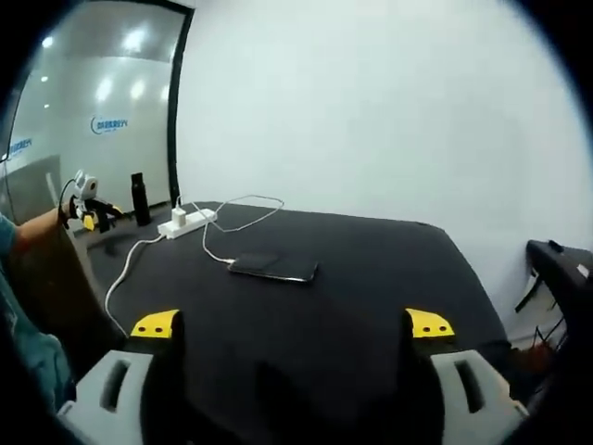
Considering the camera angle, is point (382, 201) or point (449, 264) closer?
point (449, 264)

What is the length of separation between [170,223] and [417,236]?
75.2 centimetres

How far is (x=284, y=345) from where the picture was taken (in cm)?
19.5

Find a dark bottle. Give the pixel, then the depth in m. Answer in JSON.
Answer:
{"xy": [139, 199], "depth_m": 0.587}

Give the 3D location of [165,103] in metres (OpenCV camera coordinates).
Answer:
(-0.821, -0.756, 0.859)

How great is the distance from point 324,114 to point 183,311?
2.328 ft

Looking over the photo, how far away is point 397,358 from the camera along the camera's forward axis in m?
0.157

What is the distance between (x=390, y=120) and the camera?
542 mm

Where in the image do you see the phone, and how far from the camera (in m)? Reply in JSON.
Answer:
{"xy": [273, 268], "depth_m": 0.354}

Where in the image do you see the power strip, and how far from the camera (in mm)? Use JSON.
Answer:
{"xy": [189, 223], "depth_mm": 552}

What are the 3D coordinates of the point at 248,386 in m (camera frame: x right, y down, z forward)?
(-0.046, 0.162, 0.139)

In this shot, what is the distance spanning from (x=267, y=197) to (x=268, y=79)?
1.731 feet

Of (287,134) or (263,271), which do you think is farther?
(287,134)

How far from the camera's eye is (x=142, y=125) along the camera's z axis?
0.771 m

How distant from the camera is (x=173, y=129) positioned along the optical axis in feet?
3.136

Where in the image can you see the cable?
[243, 227]

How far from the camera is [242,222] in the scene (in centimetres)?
65.3

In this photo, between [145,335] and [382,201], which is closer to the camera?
[145,335]

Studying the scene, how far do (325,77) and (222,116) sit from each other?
51.5cm

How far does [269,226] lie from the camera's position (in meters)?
0.600

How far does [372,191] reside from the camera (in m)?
0.647
